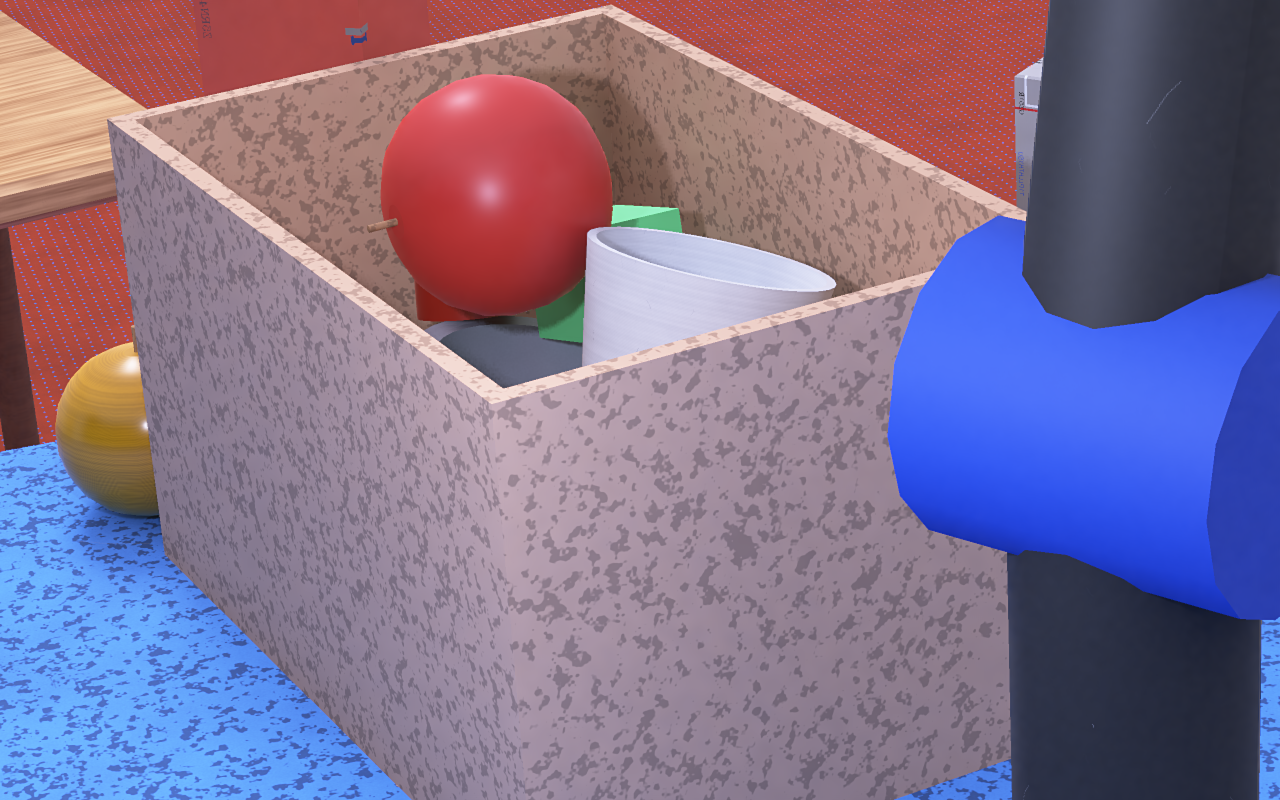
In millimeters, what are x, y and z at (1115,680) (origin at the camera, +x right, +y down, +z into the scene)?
(120, 71, 866)

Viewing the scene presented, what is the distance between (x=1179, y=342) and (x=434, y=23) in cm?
322.3

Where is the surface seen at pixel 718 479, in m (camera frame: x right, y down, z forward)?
(0.023, 0.023, 0.997)

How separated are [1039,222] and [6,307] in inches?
75.74

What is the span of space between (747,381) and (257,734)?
244 mm

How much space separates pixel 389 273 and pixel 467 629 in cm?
27.9

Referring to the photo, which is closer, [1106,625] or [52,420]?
[1106,625]

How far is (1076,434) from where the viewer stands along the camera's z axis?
83.2 cm

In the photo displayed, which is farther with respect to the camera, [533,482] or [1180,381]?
[533,482]

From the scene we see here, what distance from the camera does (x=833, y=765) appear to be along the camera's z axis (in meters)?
1.055

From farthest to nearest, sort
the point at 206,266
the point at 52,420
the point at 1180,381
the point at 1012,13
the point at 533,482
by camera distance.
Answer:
the point at 1012,13 > the point at 52,420 > the point at 206,266 > the point at 533,482 > the point at 1180,381

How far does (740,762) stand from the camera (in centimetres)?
103.7

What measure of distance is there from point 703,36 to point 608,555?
2.940 m

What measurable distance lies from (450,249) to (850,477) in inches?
6.87

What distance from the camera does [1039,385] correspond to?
83.9 centimetres

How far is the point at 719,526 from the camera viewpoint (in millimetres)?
1003

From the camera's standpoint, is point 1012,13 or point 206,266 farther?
point 1012,13

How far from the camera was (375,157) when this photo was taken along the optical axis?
124.2 centimetres

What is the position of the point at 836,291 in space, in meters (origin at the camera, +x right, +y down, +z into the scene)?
(0.067, -0.037, 1.163)

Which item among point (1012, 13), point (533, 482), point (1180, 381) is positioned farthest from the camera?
point (1012, 13)

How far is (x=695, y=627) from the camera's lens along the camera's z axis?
39.80 inches

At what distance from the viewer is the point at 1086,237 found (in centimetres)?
83.4

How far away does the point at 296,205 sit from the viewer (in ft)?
4.044
